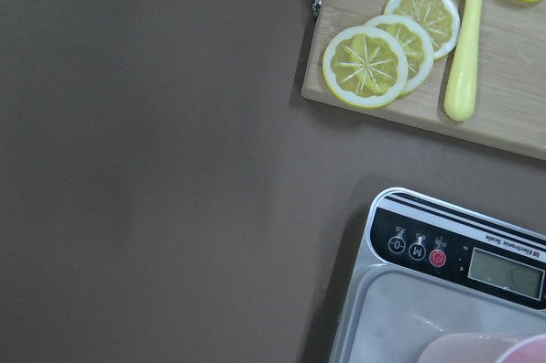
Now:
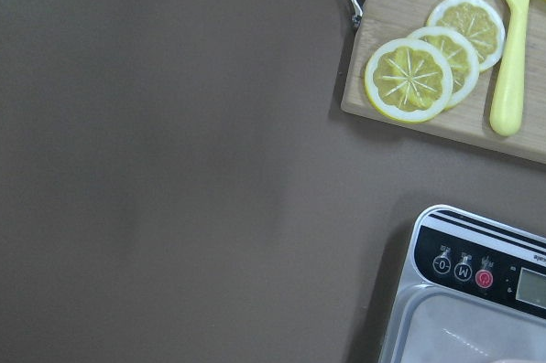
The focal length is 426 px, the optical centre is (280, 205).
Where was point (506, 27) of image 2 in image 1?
[460, 16]
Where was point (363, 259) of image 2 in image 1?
[322, 241]
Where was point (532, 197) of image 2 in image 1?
[487, 181]
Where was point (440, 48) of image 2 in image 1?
[396, 35]
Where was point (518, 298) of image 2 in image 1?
[470, 276]
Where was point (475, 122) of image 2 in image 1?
[430, 108]
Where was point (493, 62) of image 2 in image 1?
[447, 50]
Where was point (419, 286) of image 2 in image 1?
[374, 265]
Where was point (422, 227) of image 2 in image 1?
[378, 208]
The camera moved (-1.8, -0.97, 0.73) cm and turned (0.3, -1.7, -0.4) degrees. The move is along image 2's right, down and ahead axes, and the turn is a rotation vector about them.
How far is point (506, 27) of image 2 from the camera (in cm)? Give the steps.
Same point in image 1: (460, 16)
Lens distortion: small
With the camera's turn undone = (460, 16) rotated by (-0.3, 1.7, 0.4) degrees = (476, 18)
Shift in x = 476 − 506 = -30 px
Pixels from centre = 476 − 280 = 196 px
Depth = (focal length × move right − pixels from centre × move ahead) / shift = (426 × (-1.8) − 196 × 0.73) / (-30) = (-766.8 − 143.08) / (-30) = -909.88 / (-30) = 30.3 cm
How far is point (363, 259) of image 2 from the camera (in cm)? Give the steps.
Same point in image 1: (322, 241)
Lens distortion: small
With the camera's turn undone = (322, 241) rotated by (-0.3, 1.7, 0.4) degrees = (335, 244)
Shift in x = 335 − 363 = -28 px
Pixels from centre = 335 − 280 = 55 px
Depth = (focal length × move right − pixels from centre × move ahead) / shift = (426 × (-1.8) − 55 × 0.73) / (-28) = (-766.8 − 40.15) / (-28) = -806.95 / (-28) = 28.8 cm
